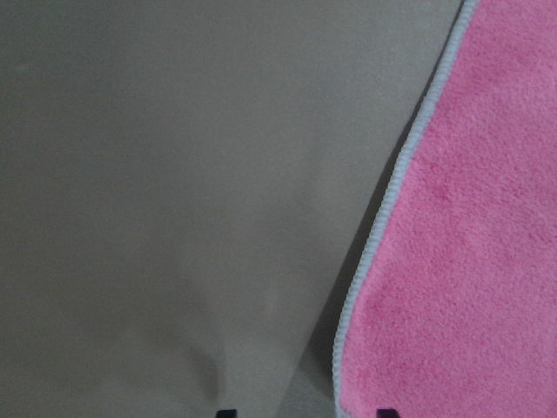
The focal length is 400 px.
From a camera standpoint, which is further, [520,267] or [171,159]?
[520,267]

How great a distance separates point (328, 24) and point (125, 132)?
9.9 centimetres

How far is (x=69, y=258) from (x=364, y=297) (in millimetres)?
125

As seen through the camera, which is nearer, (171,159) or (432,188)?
(171,159)

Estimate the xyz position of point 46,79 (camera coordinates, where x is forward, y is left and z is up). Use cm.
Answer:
(15.3, 8.8, 5.0)

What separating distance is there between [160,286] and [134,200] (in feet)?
0.117

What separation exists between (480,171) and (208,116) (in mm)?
135

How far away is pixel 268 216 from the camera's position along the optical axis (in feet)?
0.566

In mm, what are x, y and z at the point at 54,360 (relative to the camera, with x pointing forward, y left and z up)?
(154, 85, -57)

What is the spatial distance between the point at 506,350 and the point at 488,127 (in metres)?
0.112

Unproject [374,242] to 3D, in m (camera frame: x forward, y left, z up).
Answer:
(0.184, -0.044, -0.015)

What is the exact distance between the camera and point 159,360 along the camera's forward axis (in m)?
0.162

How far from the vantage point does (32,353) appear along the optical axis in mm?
152

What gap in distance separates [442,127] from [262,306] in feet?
0.394

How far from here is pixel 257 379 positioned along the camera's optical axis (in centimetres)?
17.1

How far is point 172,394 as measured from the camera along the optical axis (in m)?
0.163

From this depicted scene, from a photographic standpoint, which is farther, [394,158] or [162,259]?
[394,158]

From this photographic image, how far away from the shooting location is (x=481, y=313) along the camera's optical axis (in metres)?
0.200

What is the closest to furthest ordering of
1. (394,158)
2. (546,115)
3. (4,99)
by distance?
(4,99) → (394,158) → (546,115)

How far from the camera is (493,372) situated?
20.1cm

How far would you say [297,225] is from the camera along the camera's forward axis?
0.575 feet

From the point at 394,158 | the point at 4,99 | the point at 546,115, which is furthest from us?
the point at 546,115

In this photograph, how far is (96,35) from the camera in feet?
0.516
